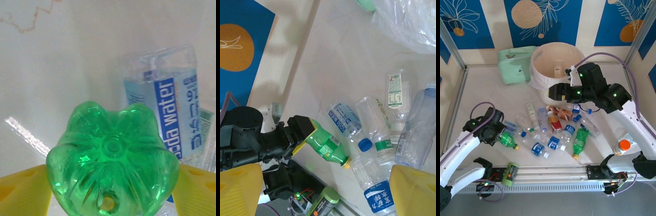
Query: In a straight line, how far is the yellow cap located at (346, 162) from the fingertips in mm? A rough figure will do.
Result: 385 mm.
